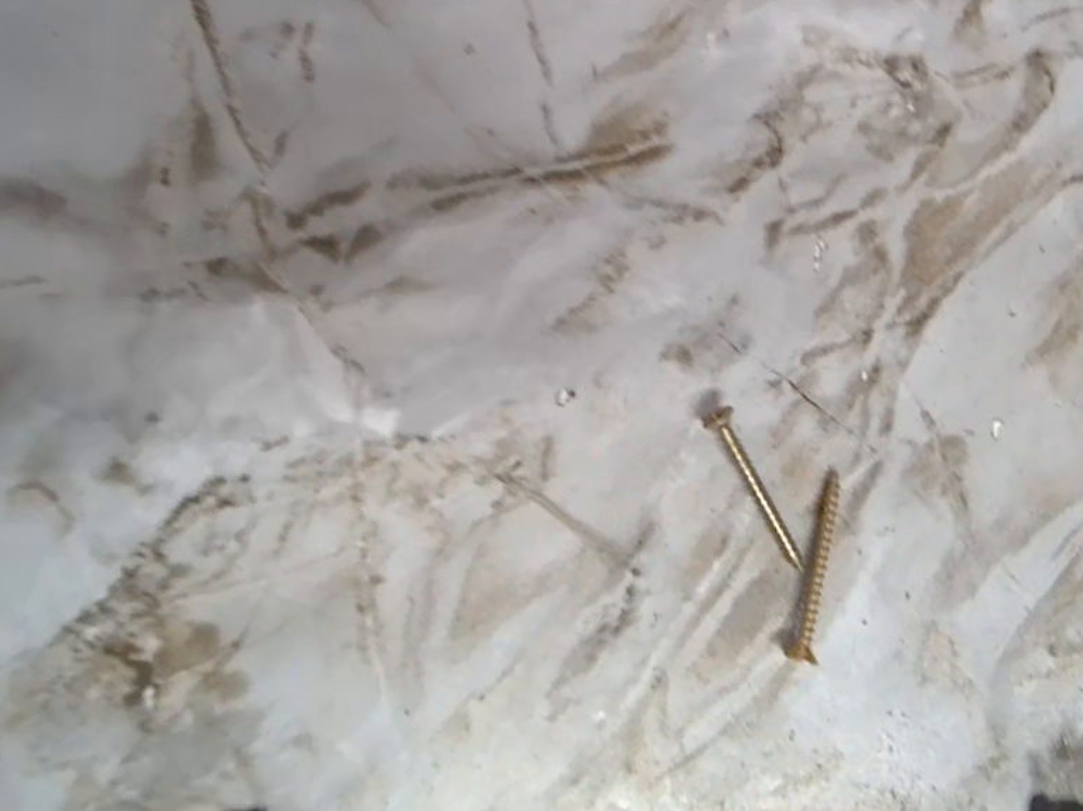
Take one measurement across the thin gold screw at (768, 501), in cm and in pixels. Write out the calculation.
Real size ≈ 3.5 cm
Opposite edges: (715, 411), (800, 554)
Size in pixels = √((800 - 715)² + (554 - 411)²) = 166 px
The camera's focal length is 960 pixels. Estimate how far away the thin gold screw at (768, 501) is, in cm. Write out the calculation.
Depth = focal length × real size / size in pixels = 960 × 3.5 / 166 = 20.2 cm
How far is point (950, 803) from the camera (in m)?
0.221
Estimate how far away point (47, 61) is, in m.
0.172
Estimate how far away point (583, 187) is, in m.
0.199
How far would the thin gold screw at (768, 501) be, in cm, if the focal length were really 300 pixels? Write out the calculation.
Depth = focal length × real size / size in pixels = 300 × 3.5 / 166 = 6.3 cm
